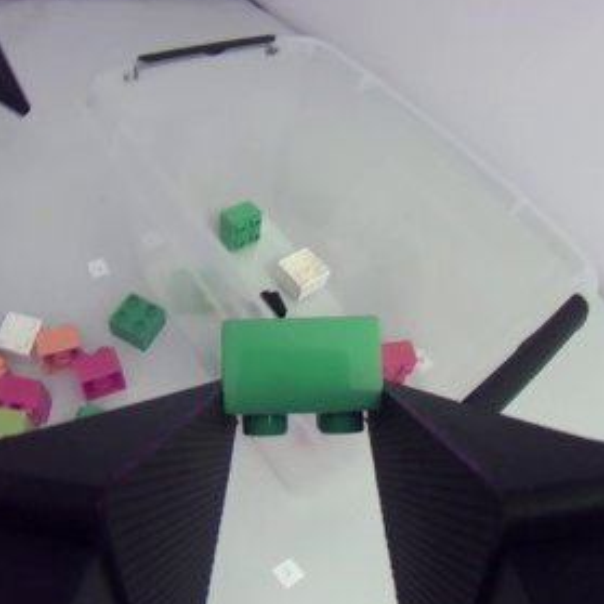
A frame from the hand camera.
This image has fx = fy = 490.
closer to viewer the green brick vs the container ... the green brick
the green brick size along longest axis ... 3.2 cm
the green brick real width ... 1.9 cm
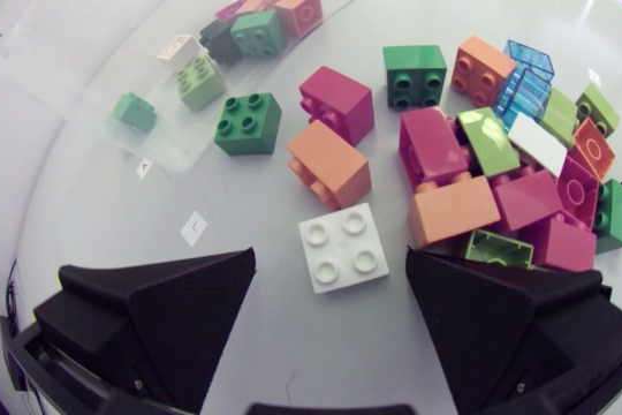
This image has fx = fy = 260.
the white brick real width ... 3.2 cm
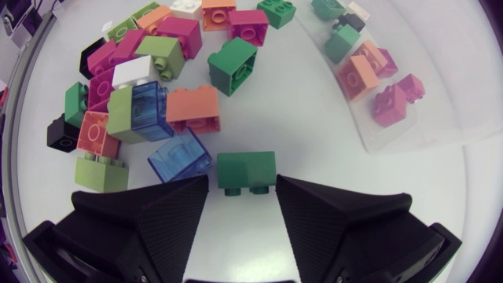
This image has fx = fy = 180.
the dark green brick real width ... 2.2 cm
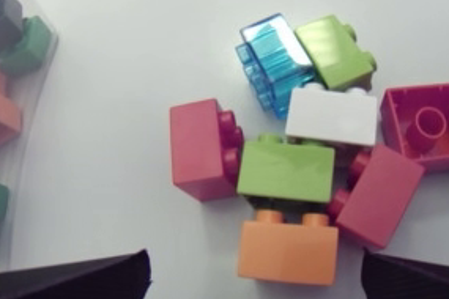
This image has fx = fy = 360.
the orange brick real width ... 1.9 cm
